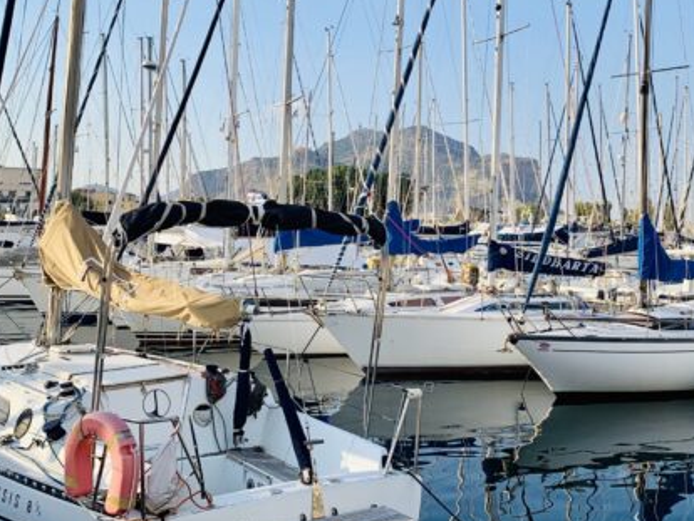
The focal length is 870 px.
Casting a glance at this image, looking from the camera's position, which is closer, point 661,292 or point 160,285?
point 160,285

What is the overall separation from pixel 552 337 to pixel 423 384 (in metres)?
3.95

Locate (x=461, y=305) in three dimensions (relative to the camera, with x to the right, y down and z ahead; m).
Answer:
(2.98, 1.17, 22.38)

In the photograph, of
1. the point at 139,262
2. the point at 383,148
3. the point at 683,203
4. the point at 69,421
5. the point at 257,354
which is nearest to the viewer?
the point at 69,421

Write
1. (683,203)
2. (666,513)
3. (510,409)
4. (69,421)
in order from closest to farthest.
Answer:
(69,421)
(666,513)
(510,409)
(683,203)

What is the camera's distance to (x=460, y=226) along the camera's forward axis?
41077 mm

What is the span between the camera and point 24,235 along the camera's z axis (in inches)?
1712

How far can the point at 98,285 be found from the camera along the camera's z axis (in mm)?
9139

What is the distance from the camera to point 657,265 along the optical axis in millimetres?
20913

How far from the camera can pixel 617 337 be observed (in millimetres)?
18777

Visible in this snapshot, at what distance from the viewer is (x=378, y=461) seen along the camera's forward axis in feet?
26.7

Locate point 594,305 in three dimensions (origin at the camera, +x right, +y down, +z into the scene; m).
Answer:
(6.64, 1.23, 22.88)

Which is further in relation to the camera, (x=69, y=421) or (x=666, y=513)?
(x=666, y=513)

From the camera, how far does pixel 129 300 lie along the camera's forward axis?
9905 mm

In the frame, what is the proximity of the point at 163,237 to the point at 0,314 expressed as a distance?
7.60 m

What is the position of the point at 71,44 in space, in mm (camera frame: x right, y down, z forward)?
(-3513, -2780, 11300)

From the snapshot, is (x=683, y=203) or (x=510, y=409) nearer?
(x=510, y=409)

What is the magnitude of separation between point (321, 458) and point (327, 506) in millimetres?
1546

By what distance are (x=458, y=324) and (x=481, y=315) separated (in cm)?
63

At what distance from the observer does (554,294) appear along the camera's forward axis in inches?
939

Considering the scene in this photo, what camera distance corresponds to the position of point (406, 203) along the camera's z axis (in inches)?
1808

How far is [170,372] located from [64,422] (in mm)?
1288

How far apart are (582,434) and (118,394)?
9902 millimetres
